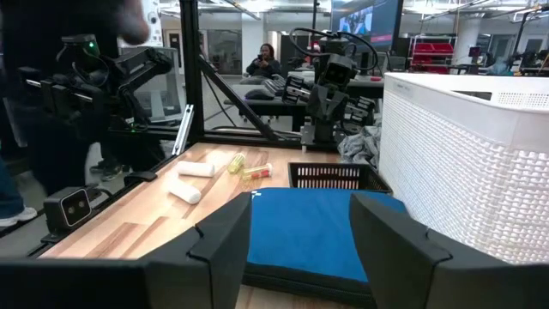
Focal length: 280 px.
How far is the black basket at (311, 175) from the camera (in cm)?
49.7
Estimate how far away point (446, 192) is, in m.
0.251
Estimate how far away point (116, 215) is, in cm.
44.1
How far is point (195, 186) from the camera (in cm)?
54.7
